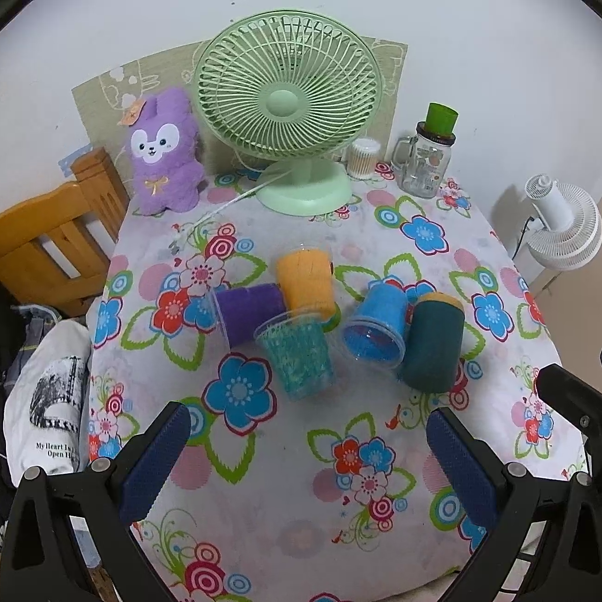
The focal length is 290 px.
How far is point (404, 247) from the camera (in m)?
0.418
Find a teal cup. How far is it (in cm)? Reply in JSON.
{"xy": [299, 356], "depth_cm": 27.3}
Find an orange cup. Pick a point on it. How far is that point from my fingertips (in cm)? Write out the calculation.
Where the fingertips would meet: pixel (306, 396), depth ≈ 13.1 cm
Orange cup: pixel (306, 283), depth ≈ 31.5 cm
Ahead = object depth - fingertip depth = 31.5 - 13.1 = 18.4 cm
Right of the fingertips ≈ 0.0 cm
Down from the fingertips ≈ -7.9 cm
Distance = √(ahead² + right² + down²) = √(18.4² + 0.0² + (-7.9)²) = 20.0 cm
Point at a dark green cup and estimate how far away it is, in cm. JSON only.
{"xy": [432, 344], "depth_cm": 28.7}
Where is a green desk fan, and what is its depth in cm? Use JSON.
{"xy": [289, 110], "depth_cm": 24.4}
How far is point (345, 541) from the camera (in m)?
0.235
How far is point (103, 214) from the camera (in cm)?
44.9
